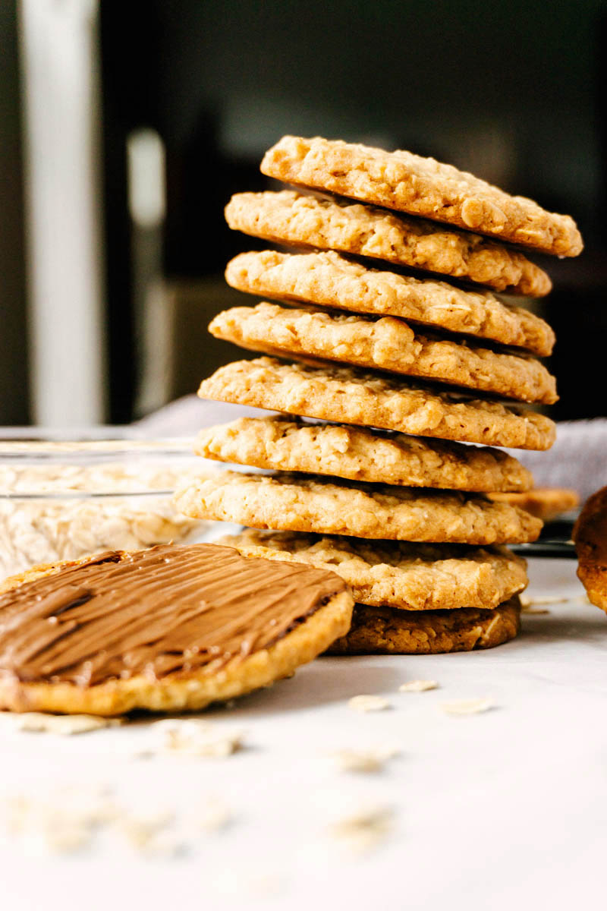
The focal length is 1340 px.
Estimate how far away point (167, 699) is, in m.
0.229
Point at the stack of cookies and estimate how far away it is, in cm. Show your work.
Pixel: (385, 388)
Edge pixels: (366, 147), (403, 650)
Size in pixels = sqrt((403 - 366)^2 + (650 - 147)^2) = 504 px
True size ≈ 10.3 cm
Depth = focal length * true size / size in pixels = 1340 * 10.3 / 504 = 27.4 cm
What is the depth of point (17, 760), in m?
0.219
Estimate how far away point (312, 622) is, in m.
0.241
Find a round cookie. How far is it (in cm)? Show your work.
Pixel: (354, 509)
Edge pixels: (177, 493), (539, 525)
Size in pixels = sqrt((539 - 177)^2 + (525 - 493)^2) = 363 px
True size ≈ 7.5 cm
Depth = focal length * true size / size in pixels = 1340 * 7.5 / 363 = 27.7 cm
